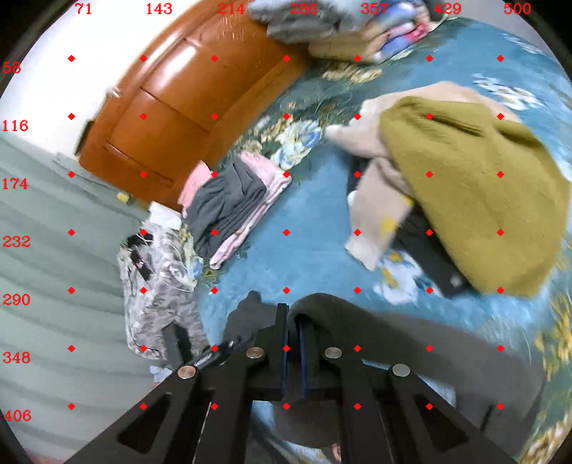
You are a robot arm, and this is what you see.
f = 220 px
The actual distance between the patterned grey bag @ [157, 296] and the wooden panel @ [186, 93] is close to thirty-two inches.
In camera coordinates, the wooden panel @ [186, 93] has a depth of twenty-four inches.
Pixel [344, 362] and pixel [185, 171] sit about thirty-nine inches from each other.
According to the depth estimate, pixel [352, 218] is sixteen inches from the camera.
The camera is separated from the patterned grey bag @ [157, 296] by twenty-nine inches.
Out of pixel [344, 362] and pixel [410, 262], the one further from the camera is pixel [410, 262].
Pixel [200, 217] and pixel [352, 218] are sixteen inches apart.
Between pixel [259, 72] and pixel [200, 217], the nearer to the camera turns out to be pixel [200, 217].
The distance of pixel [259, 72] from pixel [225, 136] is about thirteen inches.
